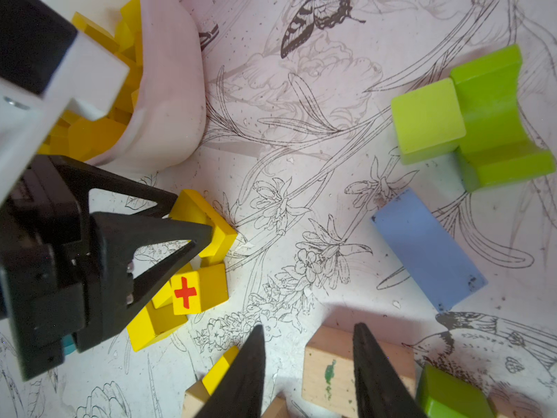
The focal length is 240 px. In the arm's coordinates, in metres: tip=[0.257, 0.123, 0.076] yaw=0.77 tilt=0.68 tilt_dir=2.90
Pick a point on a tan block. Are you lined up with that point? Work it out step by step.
Tan block: pixel (330, 365)
Spot straight below the gripper: (349, 295)
Gap right in the image ≈ -0.005 m
Gap up in the image ≈ -0.029 m
Image right, in the arm's axes = (cos(yaw), sin(yaw)) = (cos(0.77), sin(0.77)) = (0.718, 0.696)
Image up, in the arm's axes = (-sin(yaw), cos(yaw)) = (-0.696, 0.718)
Move = gap right · image right + gap up · image up = -0.005 · (0.718, 0.696) + (-0.029) · (-0.696, 0.718) = (0.017, -0.024) m
Target = tip + move = (0.257, 0.123) + (0.017, -0.024) = (0.274, 0.099) m
Distance to move = √(0.017² + (-0.024)²) = 0.029 m
Lined up (within 0.02 m)? 0.029 ≥ 0.02, so no
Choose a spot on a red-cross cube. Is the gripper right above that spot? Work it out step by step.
Red-cross cube: pixel (185, 292)
Spot straight below the gripper: (349, 295)
Gap right in the image ≈ -0.116 m
Gap up in the image ≈ -0.003 m
Image right, in the arm's axes = (cos(yaw), sin(yaw)) = (cos(0.77), sin(0.77)) = (0.718, 0.696)
Image up, in the arm's axes = (-sin(yaw), cos(yaw)) = (-0.696, 0.718)
Move = gap right · image right + gap up · image up = -0.116 · (0.718, 0.696) + (-0.003) · (-0.696, 0.718) = (-0.081, -0.083) m
Target = tip + move = (0.257, 0.123) + (-0.081, -0.083) = (0.176, 0.040) m
Distance to move = √((-0.081)² + (-0.083)²) = 0.116 m
Lined up (within 0.02 m)? 0.116 ≥ 0.02, so no
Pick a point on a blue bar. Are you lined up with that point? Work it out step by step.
Blue bar: pixel (428, 249)
Spot straight below the gripper: (349, 295)
Gap right in the image ≈ 0.048 m
Gap up in the image ≈ 0.032 m
Image right, in the arm's axes = (cos(yaw), sin(yaw)) = (cos(0.77), sin(0.77)) = (0.718, 0.696)
Image up, in the arm's axes = (-sin(yaw), cos(yaw)) = (-0.696, 0.718)
Move = gap right · image right + gap up · image up = 0.048 · (0.718, 0.696) + 0.032 · (-0.696, 0.718) = (0.012, 0.056) m
Target = tip + move = (0.257, 0.123) + (0.012, 0.056) = (0.269, 0.179) m
Distance to move = √(0.012² + 0.056²) = 0.057 m
Lined up (within 0.02 m)? 0.057 ≥ 0.02, so no
